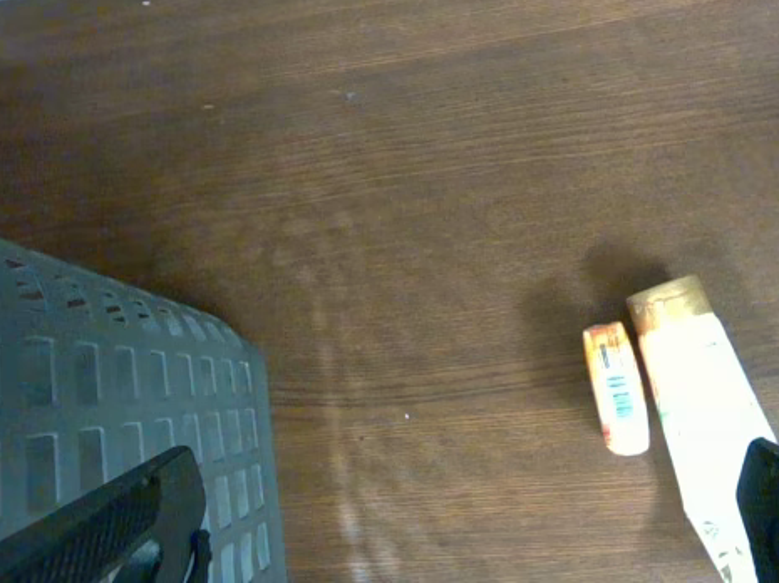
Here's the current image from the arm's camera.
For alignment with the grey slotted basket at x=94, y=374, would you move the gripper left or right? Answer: Left.
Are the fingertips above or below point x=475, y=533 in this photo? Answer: In the photo, the fingertips are above point x=475, y=533.
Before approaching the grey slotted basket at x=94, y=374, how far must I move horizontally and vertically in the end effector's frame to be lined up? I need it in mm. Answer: Shift 158 millimetres to the left and 62 millimetres down.
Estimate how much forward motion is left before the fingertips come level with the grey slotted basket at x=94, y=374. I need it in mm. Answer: 115 millimetres more.
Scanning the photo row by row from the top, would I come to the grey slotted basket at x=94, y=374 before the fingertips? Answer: Yes.
